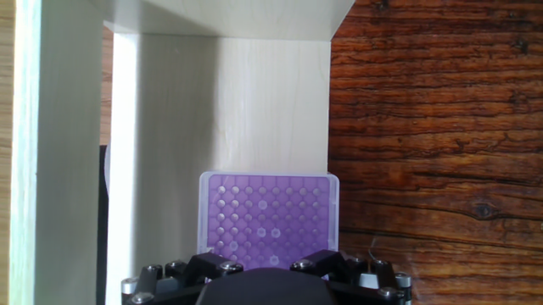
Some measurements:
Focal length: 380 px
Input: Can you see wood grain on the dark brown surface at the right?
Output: Yes, the dark brown surface has clear wood grain.
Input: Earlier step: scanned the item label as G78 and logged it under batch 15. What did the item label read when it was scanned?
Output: It read G78.
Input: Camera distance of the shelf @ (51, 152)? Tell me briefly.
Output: It's roughly 191 mm from the lens.
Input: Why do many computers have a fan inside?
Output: A fan moves air over the hot parts to keep them from overheating.
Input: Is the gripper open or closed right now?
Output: The gripper looks open, with its fingers spread to either side.
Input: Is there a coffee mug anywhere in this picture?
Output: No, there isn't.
